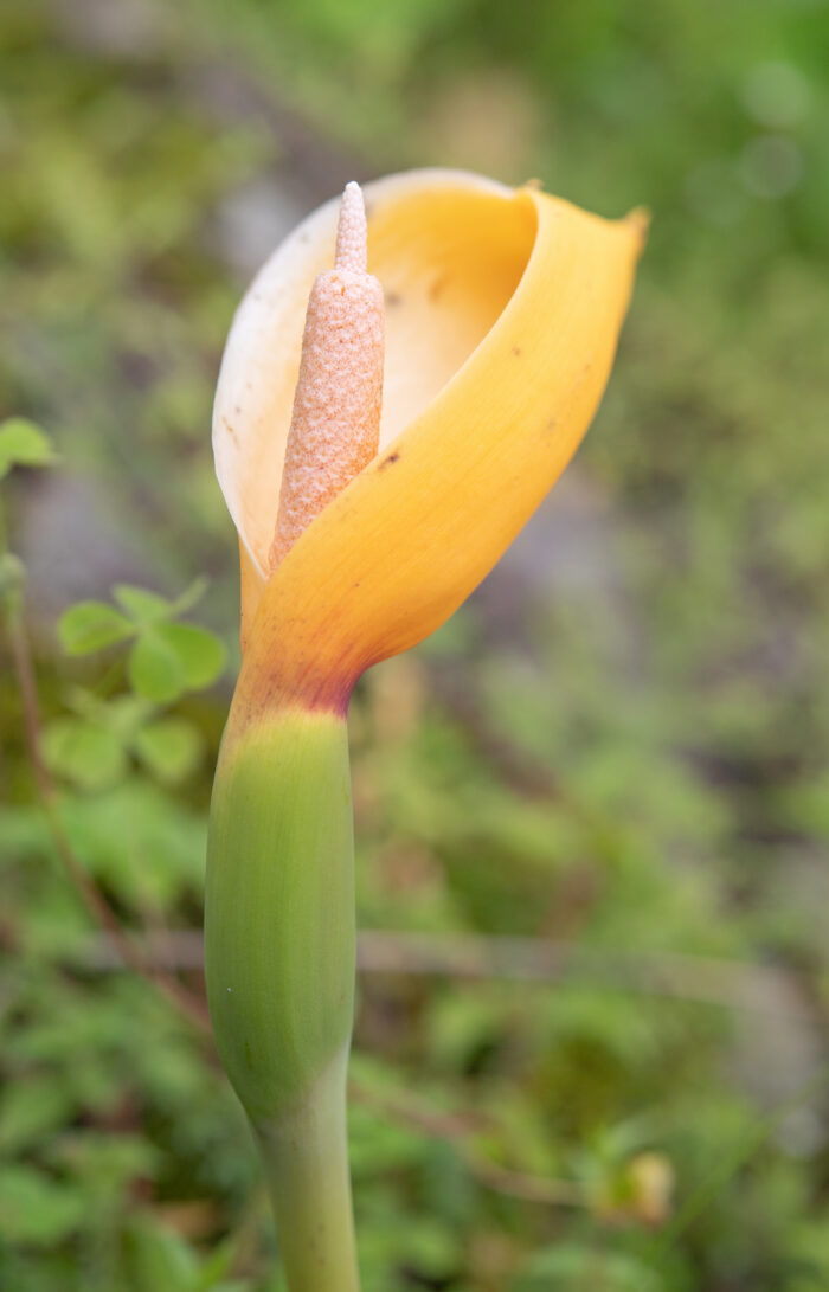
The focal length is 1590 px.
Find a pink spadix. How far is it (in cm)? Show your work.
Pixel: (334, 383)
Edges: (272, 569), (358, 186)
Size in the image = √((358 − 272)² + (569 − 186)²) = 393 px
True size ≈ 5.1 cm
Distance = focal length × true size ÷ size in the image = 1590 × 5.1 ÷ 393 = 20.6 cm
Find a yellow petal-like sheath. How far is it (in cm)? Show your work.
Pixel: (461, 439)
Edges: (244, 722), (561, 203)
Size in the image = √((561 − 244)² + (722 − 203)²) = 608 px
True size ≈ 7.5 cm
Distance = focal length × true size ÷ size in the image = 1590 × 7.5 ÷ 608 = 19.6 cm
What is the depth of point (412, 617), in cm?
19.8
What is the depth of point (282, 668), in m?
0.193
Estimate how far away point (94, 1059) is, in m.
0.307
